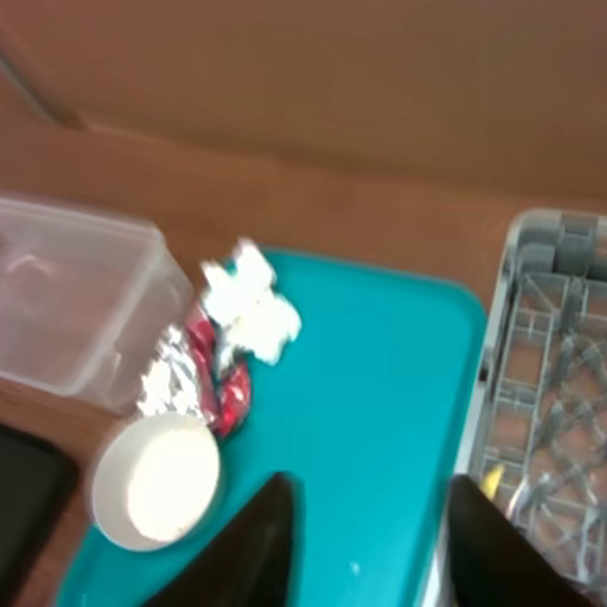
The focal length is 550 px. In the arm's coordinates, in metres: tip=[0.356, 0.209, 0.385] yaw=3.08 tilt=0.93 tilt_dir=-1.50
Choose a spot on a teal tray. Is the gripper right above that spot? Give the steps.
Teal tray: at (363, 395)
Spot straight below the gripper: (449, 576)
Error right in the picture ~ -0.074 m
Error up in the picture ~ 0.157 m
Picture right, in the arm's axes = (cos(yaw), sin(yaw)) = (cos(3.08), sin(3.08)) = (-0.998, 0.062)
Picture up, in the arm's axes = (-sin(yaw), cos(yaw)) = (-0.062, -0.998)
Move = error right * picture right + error up * picture up = -0.074 * (-0.998, 0.062) + 0.157 * (-0.062, -0.998) = (0.064, -0.161) m
New position = tip + move = (0.356, 0.209) + (0.064, -0.161) = (0.420, 0.048) m
Length of the move = sqrt(0.064**2 + (-0.161)**2) = 0.173 m
Lined up (within 0.02 m)? 0.173 >= 0.02, so no
